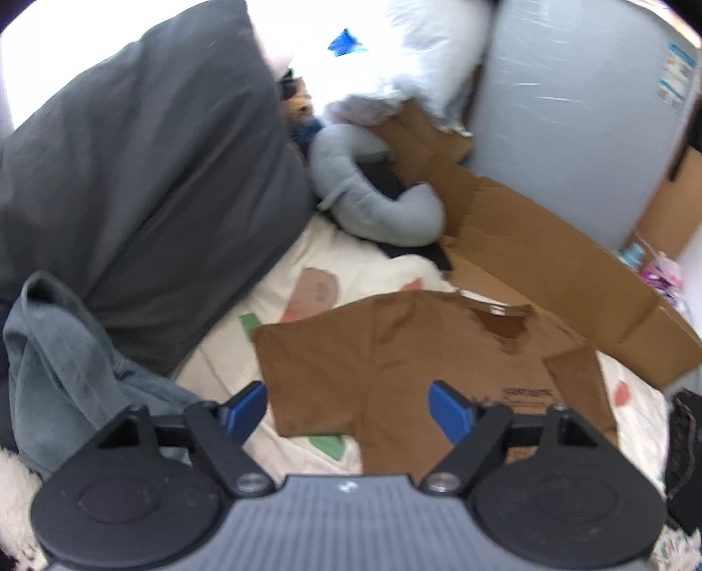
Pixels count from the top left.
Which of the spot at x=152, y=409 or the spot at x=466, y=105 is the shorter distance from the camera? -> the spot at x=152, y=409
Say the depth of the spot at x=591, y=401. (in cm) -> 48.7 cm
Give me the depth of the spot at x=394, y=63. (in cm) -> 47.5 cm
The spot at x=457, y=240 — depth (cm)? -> 72.9 cm
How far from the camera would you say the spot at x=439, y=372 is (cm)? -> 49.7 cm
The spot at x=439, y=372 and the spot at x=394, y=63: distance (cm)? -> 56.4 cm
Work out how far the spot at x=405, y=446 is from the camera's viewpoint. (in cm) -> 41.4 cm
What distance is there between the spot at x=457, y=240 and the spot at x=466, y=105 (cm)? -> 31.7 cm
